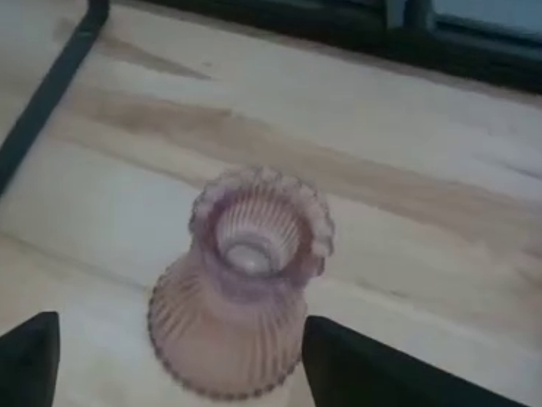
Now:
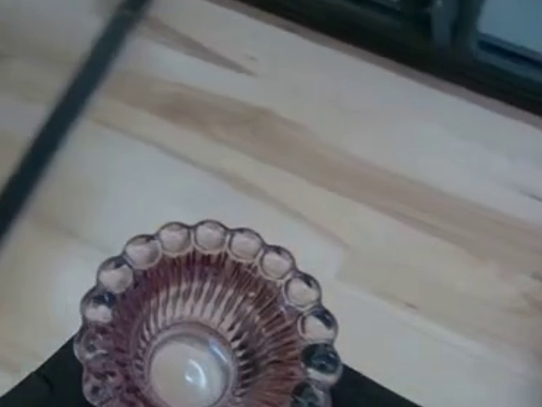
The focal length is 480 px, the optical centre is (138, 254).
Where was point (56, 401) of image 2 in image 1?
on the gripper
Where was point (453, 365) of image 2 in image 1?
[450, 354]
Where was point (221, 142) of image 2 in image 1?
[184, 146]
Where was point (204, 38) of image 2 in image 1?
[162, 50]
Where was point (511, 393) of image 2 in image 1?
[521, 380]
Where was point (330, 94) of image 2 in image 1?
[292, 90]
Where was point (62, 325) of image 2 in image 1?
hidden
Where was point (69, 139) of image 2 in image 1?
[30, 157]
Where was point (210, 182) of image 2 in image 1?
[173, 185]
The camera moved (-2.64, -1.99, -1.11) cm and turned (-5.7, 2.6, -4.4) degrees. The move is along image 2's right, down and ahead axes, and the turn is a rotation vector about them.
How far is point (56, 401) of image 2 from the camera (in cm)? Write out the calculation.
Match in image 1: it moves with the camera, so can't triangulate
Depth by eye: about 6.6 cm
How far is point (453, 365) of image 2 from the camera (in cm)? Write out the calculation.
Match in image 1: (450, 354)
Lens distortion: small
Without the rotation = (450, 354) rotated by (5.7, -2.6, 4.4) degrees = (408, 325)
Disparity in x = 408 - 453 = -45 px
Pixels from centre = 408 - 138 = 270 px
Depth = (focal length * move right - pixels from centre * move ahead) / disparity = (480 * (-2.64) - 270 * (-1.11)) / (-45) = (-1267.2 - (-299.7)) / (-45) = -967.5 / (-45) = 21.5 cm
